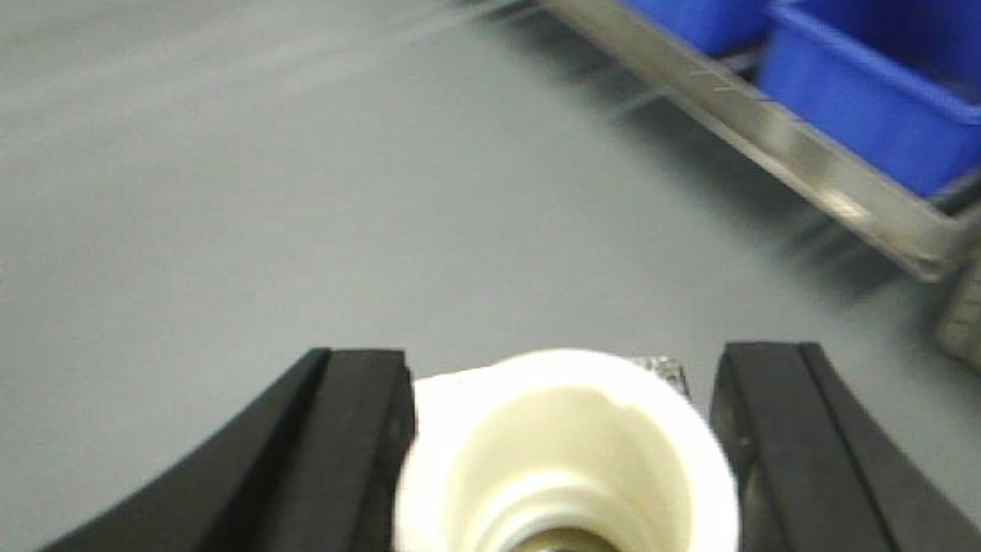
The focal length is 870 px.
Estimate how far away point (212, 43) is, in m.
2.04
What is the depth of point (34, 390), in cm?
133.0
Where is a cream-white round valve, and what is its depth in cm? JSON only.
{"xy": [567, 488], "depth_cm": 23.0}
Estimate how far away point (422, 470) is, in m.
0.12
